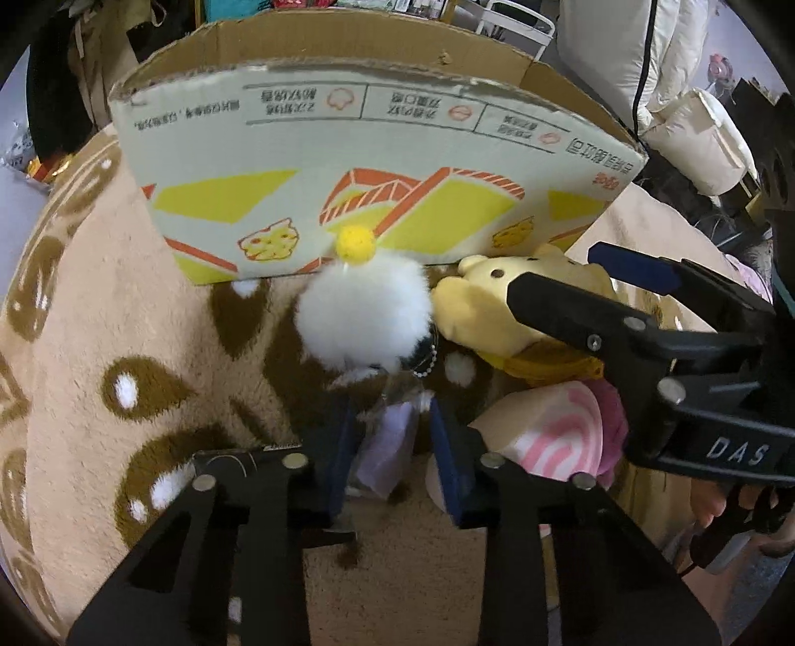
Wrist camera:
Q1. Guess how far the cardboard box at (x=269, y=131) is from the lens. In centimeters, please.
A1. 7.5 cm.

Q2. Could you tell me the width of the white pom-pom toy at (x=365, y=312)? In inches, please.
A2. 1.9 in.

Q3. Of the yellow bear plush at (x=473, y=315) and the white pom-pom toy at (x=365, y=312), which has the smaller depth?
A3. The white pom-pom toy.

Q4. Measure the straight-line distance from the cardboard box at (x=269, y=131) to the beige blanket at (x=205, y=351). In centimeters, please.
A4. 10.6 cm.

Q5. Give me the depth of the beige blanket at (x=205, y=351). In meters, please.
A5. 0.131 m.

